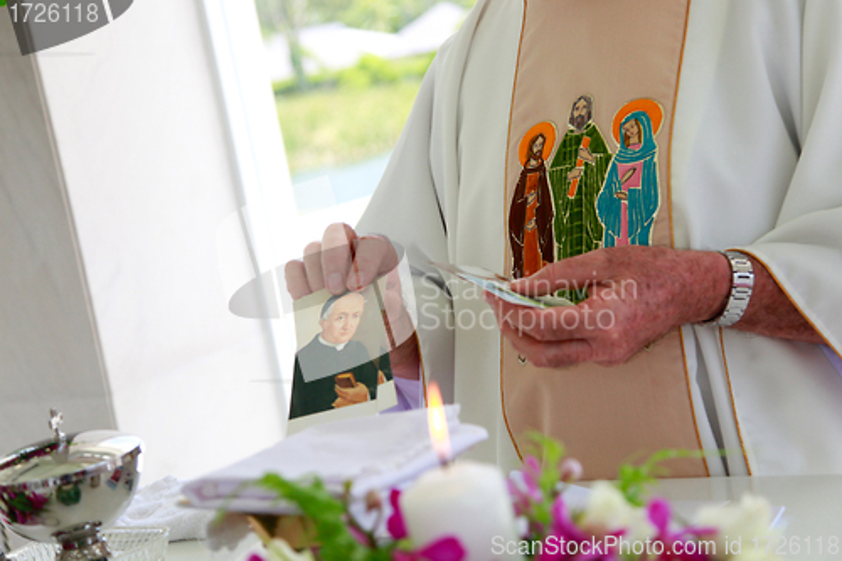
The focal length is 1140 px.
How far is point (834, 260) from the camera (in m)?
0.997
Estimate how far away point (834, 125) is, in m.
1.019
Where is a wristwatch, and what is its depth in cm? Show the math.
Location: (736, 290)
Edges: (726, 325), (745, 256)
Size in pixels = √((745 - 726)² + (325 - 256)²) = 72 px
Physical size ≈ 6.3 cm
Distance from the camera = focal length × physical size / size in pixels = 1140 × 6.3 / 72 = 99.8 cm
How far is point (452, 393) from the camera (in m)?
1.286
